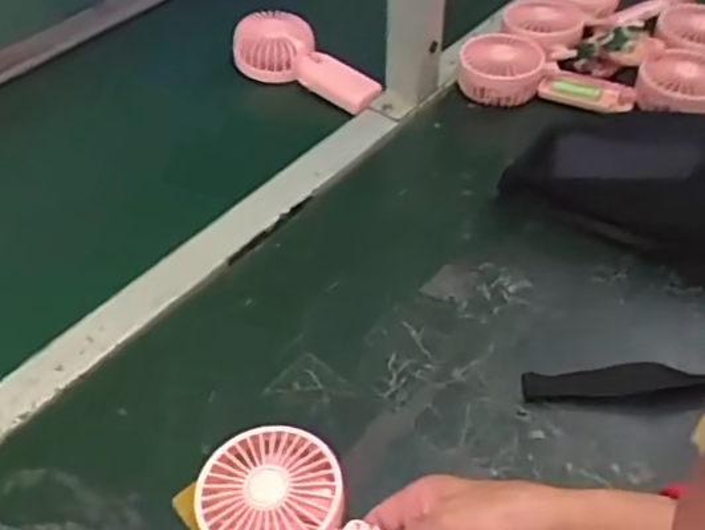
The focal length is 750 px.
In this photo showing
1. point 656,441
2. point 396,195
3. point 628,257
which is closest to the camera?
point 656,441

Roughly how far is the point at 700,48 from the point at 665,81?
8.1 centimetres

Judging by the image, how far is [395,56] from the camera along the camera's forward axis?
2.445 feet

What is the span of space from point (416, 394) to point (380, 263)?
5.27 inches

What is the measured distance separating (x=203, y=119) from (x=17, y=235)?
0.771 ft

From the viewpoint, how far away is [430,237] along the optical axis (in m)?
0.66

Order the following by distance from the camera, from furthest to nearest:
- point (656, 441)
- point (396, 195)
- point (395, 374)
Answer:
point (396, 195), point (395, 374), point (656, 441)

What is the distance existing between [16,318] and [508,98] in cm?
57.3

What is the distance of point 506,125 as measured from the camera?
0.76 m

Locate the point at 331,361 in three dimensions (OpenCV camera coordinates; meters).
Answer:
(-0.015, 0.072, 0.563)

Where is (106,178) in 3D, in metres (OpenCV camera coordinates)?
(-0.275, -0.097, 0.841)

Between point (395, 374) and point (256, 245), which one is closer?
point (395, 374)

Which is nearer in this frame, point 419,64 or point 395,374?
point 395,374

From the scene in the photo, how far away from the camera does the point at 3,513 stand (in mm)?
491

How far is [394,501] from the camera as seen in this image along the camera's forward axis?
1.502ft

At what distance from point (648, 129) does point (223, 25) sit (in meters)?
0.62

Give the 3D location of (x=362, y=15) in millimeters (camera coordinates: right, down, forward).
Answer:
(18, -460, 1384)

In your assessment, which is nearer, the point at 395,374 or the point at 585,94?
the point at 395,374

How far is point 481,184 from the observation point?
0.70 meters

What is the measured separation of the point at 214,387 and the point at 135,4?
23.28 inches

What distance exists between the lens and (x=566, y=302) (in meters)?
0.60

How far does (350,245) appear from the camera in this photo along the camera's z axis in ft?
2.10

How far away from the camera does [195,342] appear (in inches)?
22.56
